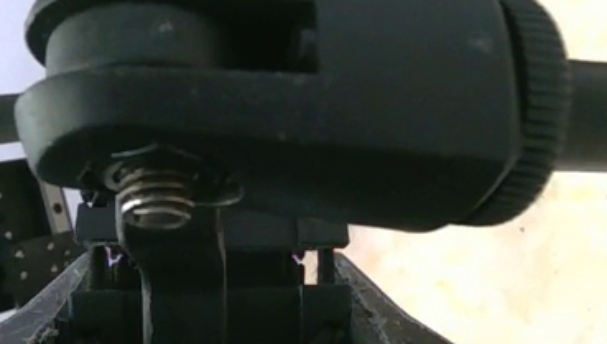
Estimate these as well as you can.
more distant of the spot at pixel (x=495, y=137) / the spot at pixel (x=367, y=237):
The spot at pixel (x=367, y=237)
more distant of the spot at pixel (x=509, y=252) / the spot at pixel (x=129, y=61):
The spot at pixel (x=509, y=252)
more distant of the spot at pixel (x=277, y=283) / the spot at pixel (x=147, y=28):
The spot at pixel (x=277, y=283)
